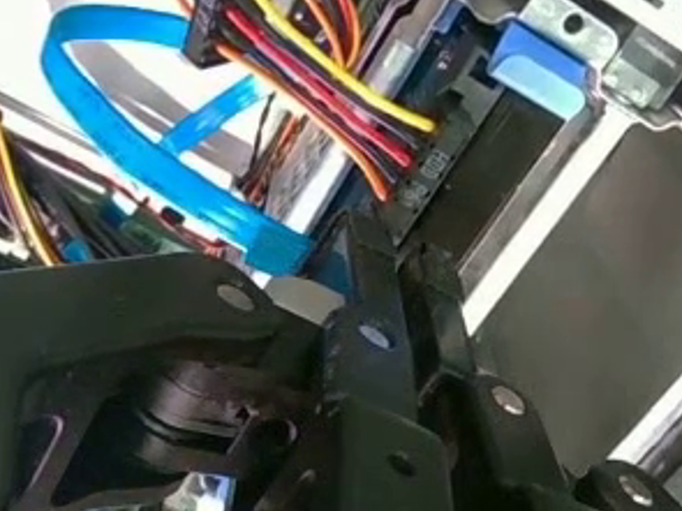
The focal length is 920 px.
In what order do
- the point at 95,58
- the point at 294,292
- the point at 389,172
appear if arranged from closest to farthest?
1. the point at 294,292
2. the point at 389,172
3. the point at 95,58

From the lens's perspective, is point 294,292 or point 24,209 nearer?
point 294,292

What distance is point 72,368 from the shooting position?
0.090m

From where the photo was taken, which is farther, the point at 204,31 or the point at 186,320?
the point at 204,31

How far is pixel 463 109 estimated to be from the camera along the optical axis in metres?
0.168

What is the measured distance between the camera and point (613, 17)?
158 mm

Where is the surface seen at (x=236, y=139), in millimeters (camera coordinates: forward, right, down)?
(325, -37, -40)

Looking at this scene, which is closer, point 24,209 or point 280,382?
point 280,382

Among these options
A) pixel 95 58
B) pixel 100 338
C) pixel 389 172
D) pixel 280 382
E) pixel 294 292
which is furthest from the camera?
pixel 95 58

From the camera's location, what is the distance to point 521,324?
30.8 centimetres

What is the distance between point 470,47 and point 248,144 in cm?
17.0

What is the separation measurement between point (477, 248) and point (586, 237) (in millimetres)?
123

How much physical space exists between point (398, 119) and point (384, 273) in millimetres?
34

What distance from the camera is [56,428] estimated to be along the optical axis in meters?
0.093

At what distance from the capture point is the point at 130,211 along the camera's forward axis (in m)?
0.278

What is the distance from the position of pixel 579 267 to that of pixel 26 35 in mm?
199

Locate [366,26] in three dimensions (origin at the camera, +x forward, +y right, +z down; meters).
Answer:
(0.229, 0.006, -0.056)

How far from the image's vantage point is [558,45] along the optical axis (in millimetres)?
159

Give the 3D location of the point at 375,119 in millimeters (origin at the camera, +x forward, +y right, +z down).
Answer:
(165, 6, -24)

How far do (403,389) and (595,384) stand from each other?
14.0cm

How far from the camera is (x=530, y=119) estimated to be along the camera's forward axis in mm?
170

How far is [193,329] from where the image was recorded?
0.105 meters

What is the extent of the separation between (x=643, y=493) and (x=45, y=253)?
205mm
